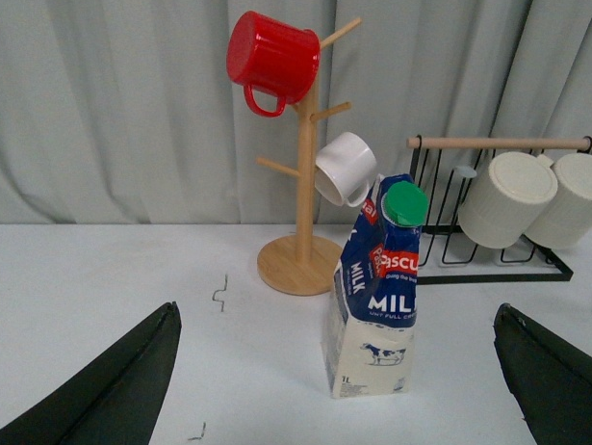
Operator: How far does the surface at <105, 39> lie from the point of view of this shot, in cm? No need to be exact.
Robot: 46 centimetres
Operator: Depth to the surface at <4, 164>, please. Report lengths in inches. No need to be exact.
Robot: 22 inches
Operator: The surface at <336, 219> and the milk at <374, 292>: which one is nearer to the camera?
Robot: The milk at <374, 292>
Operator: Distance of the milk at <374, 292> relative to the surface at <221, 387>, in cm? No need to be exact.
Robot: 19 centimetres
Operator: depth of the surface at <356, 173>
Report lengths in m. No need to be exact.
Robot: 0.47 metres
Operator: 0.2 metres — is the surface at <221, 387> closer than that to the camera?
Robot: No
